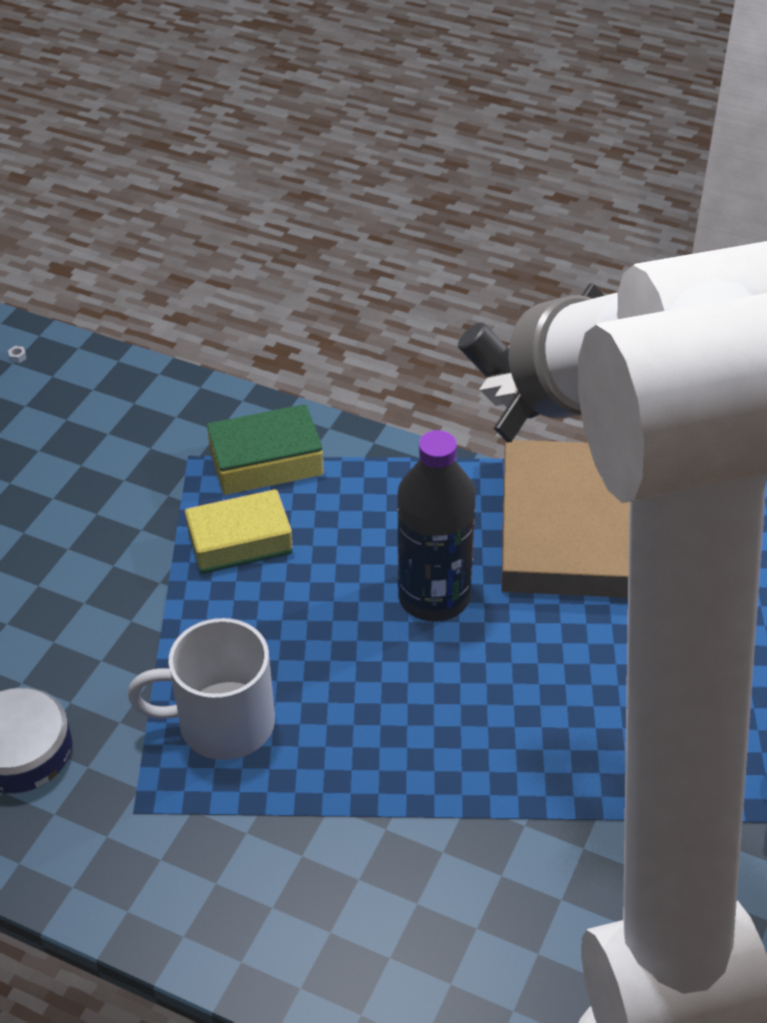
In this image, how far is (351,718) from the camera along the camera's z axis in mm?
1279

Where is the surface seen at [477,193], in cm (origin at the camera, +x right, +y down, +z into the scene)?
(18.8, -63.2, 306.6)

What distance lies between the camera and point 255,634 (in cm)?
123.5

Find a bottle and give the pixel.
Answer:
(435, 532)

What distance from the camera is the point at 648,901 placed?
34.94 inches

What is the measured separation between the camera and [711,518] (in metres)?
0.737

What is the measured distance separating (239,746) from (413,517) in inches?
9.17

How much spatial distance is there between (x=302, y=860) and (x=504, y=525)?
367 millimetres

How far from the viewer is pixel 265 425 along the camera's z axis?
146.9 cm

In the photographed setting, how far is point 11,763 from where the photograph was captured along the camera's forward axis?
121.1 cm

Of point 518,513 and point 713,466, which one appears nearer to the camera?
point 713,466

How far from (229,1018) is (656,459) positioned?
0.604 m

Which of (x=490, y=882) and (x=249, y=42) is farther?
(x=249, y=42)

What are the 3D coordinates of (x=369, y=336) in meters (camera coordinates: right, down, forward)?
(-0.026, -0.314, 2.766)

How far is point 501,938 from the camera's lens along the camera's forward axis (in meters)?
1.142

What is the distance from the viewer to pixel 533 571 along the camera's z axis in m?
1.350

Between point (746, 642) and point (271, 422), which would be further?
point (271, 422)

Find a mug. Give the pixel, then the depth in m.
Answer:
(216,670), 1.287 m

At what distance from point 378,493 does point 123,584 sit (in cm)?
25.4
